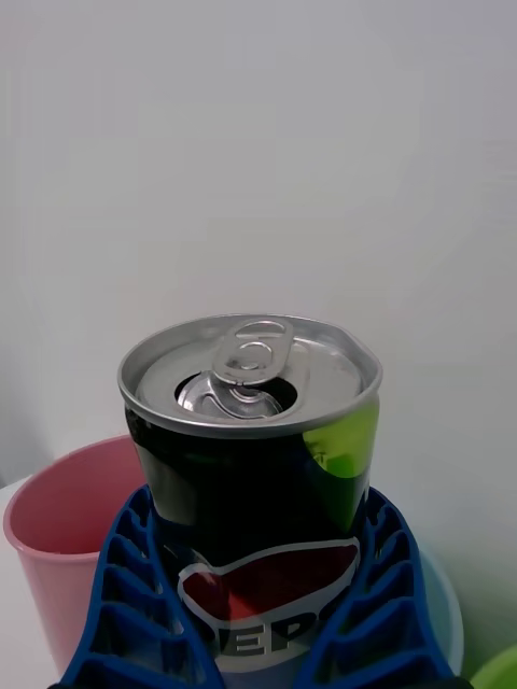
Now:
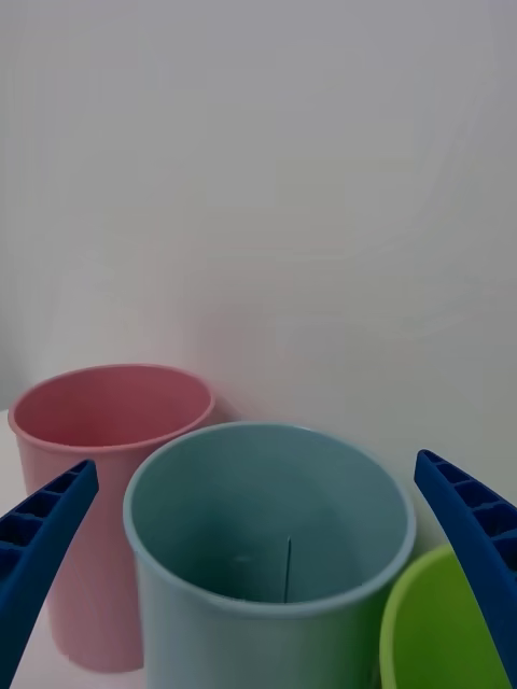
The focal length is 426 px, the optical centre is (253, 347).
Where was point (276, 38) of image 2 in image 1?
[231, 83]
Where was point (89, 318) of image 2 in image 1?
[90, 382]
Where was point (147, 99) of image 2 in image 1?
[112, 159]
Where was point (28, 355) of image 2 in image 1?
[38, 421]
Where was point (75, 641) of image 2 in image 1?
out of view
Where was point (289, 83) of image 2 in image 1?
[251, 128]
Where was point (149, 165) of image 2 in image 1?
[124, 225]
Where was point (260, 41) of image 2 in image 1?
[215, 88]
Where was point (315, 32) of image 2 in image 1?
[270, 72]
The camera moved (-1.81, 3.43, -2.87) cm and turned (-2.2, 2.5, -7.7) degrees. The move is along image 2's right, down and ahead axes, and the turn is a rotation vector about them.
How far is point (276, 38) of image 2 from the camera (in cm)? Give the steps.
Match in image 1: (231, 83)
Lens distortion: too large to triangulate
Depth by eye ~ 29.5 cm
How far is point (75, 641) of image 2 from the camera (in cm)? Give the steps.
Match in image 1: out of view, so can't triangulate
Depth by eye ~ 35.3 cm
